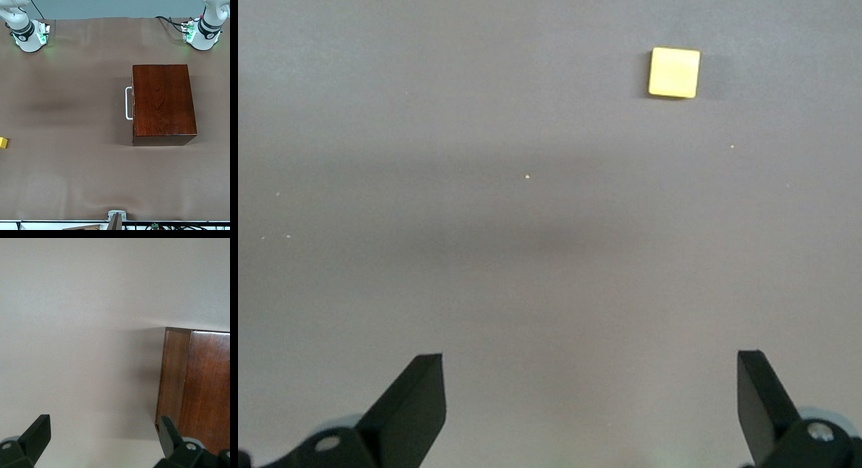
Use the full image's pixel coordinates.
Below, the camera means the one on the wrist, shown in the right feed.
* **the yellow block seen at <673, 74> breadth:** 5.5 cm.
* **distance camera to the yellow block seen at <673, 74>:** 55.1 cm.
